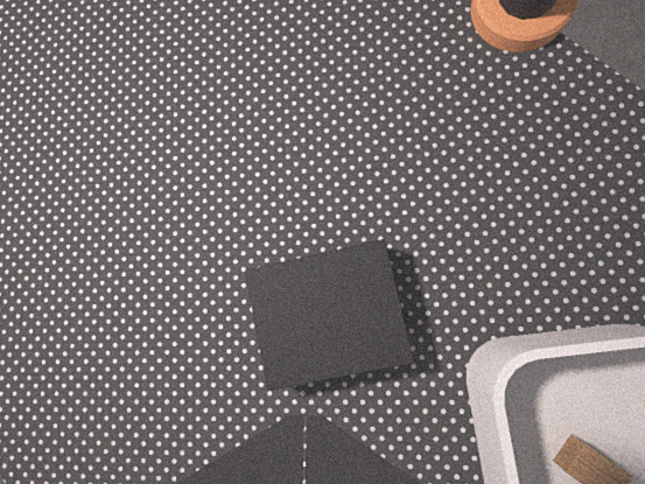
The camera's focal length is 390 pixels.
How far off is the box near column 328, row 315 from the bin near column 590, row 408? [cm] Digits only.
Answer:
23.9
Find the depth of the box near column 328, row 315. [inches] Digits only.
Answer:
12.8
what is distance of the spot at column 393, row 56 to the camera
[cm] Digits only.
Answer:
40.2
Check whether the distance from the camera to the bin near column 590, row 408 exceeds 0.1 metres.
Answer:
yes
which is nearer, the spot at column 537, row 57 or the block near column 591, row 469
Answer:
block near column 591, row 469
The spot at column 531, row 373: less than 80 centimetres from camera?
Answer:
yes
